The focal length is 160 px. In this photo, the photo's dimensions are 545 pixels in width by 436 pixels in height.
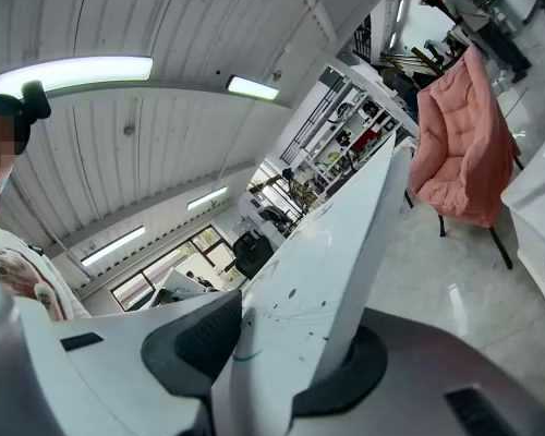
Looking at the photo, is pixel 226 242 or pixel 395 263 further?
pixel 226 242

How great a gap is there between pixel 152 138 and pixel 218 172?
6.274ft

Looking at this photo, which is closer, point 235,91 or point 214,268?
point 235,91

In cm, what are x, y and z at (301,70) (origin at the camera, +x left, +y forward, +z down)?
(-61.6, 264.1, -300.0)

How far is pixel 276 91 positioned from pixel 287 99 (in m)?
1.19

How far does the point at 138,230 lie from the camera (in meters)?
2.22

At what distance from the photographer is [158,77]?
1120 millimetres

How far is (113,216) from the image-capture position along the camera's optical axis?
6.277 feet

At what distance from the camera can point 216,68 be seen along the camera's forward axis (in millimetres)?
1512

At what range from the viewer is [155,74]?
41.94 inches

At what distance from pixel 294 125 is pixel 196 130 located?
118.77 inches

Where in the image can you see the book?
(335,252)

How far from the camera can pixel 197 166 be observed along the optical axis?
2.84 metres

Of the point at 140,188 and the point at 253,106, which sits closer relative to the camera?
the point at 140,188

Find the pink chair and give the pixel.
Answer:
[462,141]

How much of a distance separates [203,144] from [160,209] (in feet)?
4.91

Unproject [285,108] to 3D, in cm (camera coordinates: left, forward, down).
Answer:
(-30.3, 334.2, -250.7)

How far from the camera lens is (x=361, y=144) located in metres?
2.97

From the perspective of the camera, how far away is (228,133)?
2.76 m
